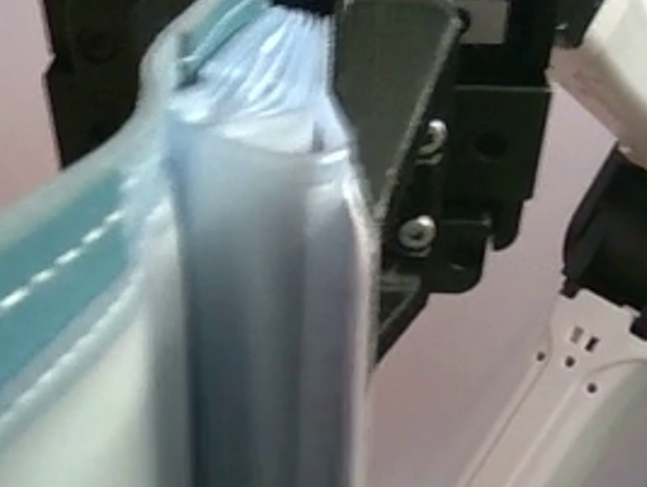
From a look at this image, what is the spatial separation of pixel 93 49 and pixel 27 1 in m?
0.602

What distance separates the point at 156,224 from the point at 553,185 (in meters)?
0.695

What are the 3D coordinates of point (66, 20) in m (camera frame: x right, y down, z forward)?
(-0.047, -0.040, 0.179)

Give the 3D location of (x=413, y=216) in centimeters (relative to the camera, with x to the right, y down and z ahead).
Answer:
(1.7, -0.5, 18.7)

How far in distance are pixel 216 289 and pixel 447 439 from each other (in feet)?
2.514

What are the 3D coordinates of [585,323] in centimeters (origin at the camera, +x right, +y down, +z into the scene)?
(13.3, 4.1, 48.0)

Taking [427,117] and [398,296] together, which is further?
[398,296]

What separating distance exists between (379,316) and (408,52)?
0.154 ft

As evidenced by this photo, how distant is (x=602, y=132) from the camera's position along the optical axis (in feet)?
2.411

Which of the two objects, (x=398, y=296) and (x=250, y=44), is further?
(x=398, y=296)

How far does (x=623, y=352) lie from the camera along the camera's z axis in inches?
18.38

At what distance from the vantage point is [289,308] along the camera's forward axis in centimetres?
8.6

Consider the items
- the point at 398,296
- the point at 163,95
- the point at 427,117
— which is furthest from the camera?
the point at 398,296

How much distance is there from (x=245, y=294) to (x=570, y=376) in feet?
1.374

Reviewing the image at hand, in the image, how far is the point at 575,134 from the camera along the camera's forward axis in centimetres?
73.7

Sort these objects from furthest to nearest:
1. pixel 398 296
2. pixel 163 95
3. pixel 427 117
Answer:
pixel 398 296
pixel 427 117
pixel 163 95

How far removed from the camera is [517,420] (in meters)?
0.490

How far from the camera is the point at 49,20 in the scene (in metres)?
0.187

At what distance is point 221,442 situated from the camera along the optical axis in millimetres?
91

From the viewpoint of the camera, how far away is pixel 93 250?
78mm

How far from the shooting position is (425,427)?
0.822m

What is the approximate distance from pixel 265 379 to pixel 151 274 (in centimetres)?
1.5
